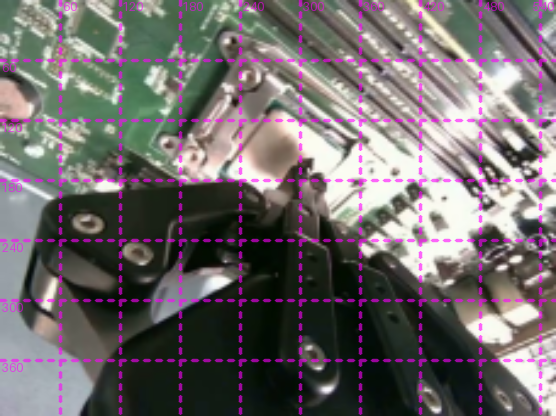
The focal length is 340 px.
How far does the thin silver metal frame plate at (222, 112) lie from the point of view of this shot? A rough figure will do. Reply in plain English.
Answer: Around 147 millimetres.
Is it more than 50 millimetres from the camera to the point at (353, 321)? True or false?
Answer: true
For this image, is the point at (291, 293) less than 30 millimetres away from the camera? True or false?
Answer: false
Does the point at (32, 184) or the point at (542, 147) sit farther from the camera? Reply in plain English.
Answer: The point at (32, 184) is further away.
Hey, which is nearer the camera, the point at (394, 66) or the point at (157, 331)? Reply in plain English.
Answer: The point at (157, 331) is in front.
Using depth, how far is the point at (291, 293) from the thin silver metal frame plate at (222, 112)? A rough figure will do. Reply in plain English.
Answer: 96 millimetres
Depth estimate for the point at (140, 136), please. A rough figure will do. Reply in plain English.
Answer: Depth: 162 millimetres.
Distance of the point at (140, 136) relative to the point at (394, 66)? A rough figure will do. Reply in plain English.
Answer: Estimated: 117 millimetres.
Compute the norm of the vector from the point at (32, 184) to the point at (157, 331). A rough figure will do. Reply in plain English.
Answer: Roughly 160 millimetres in a straight line.
